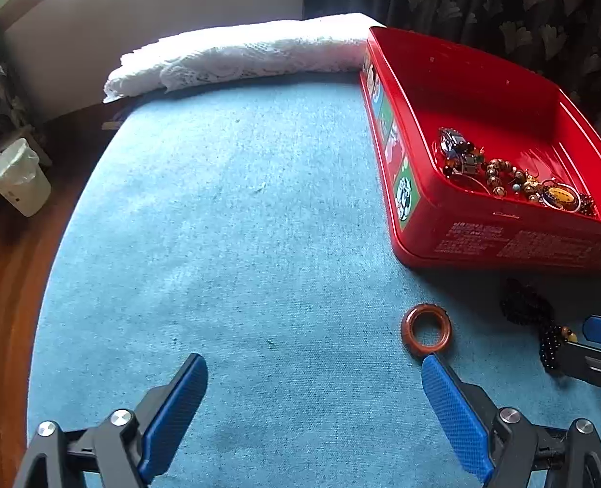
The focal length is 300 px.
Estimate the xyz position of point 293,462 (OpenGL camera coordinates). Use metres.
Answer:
(-0.005, -0.104, -0.114)

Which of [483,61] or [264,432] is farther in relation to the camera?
[483,61]

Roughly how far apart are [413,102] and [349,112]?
8.0cm

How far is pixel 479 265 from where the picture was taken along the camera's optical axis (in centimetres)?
16.0

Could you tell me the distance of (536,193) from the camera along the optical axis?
19.8 cm

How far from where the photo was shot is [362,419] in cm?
12.6

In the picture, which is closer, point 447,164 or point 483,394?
point 483,394

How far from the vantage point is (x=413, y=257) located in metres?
0.16

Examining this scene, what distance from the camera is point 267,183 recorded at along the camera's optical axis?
0.667ft

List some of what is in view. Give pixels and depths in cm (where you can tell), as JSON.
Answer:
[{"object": "white towel", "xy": [237, 58], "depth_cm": 26.3}, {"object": "ring", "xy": [426, 330]}]

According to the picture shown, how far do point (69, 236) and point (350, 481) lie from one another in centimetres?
25.4

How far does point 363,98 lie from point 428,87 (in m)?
0.09

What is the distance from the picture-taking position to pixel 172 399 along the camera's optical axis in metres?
0.08

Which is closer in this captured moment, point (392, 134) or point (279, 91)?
point (392, 134)

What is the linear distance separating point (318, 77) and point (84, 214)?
0.27 m

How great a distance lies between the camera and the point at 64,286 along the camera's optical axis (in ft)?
0.53

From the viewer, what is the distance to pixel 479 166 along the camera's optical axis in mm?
209

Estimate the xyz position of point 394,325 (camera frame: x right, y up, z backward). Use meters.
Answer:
(0.051, -0.044, -0.151)
